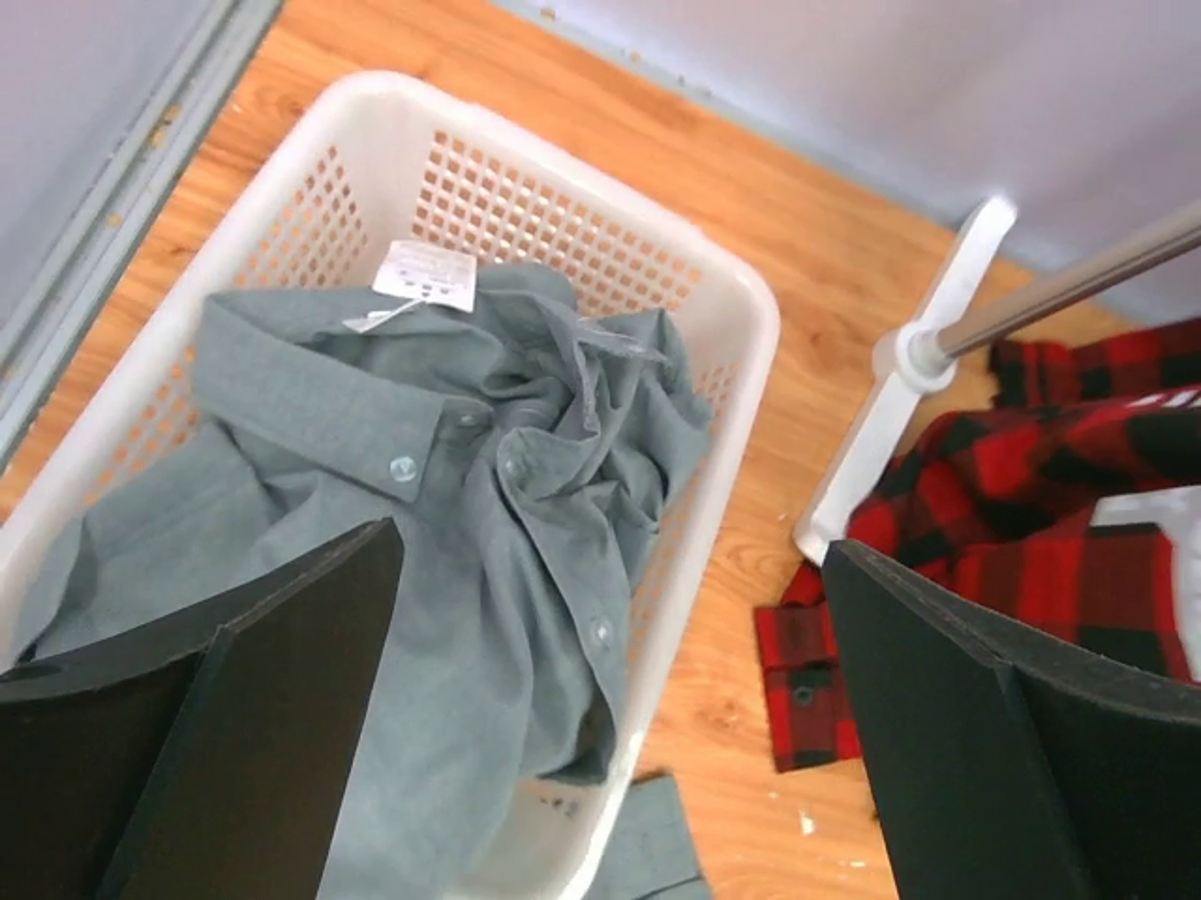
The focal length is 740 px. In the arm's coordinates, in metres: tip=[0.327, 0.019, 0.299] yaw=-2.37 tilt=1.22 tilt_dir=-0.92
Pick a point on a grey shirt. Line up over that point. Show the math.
Grey shirt: pixel (522, 432)
Spot straight below the gripper: (500, 617)
Offset right in the image ≈ 0.004 m
Offset up in the image ≈ 0.077 m
Image right, in the arm's axes = (cos(yaw), sin(yaw)) = (cos(-2.37), sin(-2.37)) = (-0.717, -0.697)
Image up, in the arm's axes = (-sin(yaw), cos(yaw)) = (0.697, -0.717)
Move = offset right × image right + offset up × image up = 0.004 × (-0.717, -0.697) + 0.077 × (0.697, -0.717) = (0.051, -0.058) m
New position = tip + move = (0.327, 0.019) + (0.051, -0.058) = (0.378, -0.039) m
Length of the move = √(0.051² + (-0.058)²) = 0.077 m
Lined up before moving (within 0.02 m)? 0.077 ≥ 0.02, so no
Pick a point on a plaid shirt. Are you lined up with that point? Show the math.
Plaid shirt: pixel (986, 507)
Spot straight below the gripper: (500, 617)
Offset right in the image ≈ 0.298 m
Offset up in the image ≈ 0.087 m
Image right, in the arm's axes = (cos(yaw), sin(yaw)) = (cos(-2.37), sin(-2.37)) = (-0.717, -0.697)
Image up, in the arm's axes = (-sin(yaw), cos(yaw)) = (0.697, -0.717)
Move = offset right × image right + offset up × image up = 0.298 × (-0.717, -0.697) + 0.087 × (0.697, -0.717) = (-0.153, -0.270) m
New position = tip + move = (0.327, 0.019) + (-0.153, -0.270) = (0.174, -0.251) m
Length of the move = √((-0.153)² + (-0.270)²) = 0.310 m
Lined up (within 0.02 m)? 0.310 ≥ 0.02, so no
